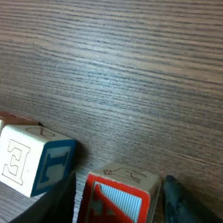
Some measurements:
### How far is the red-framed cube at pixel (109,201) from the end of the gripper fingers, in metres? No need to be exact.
0.01 metres

